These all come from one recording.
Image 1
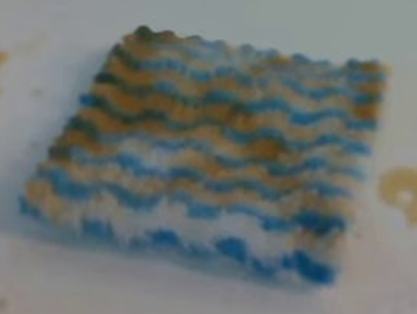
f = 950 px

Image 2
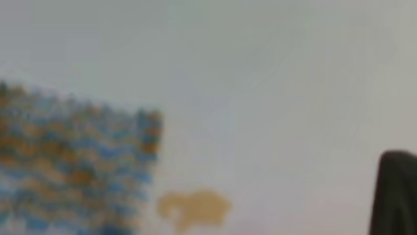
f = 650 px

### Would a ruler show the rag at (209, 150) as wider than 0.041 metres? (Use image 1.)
yep

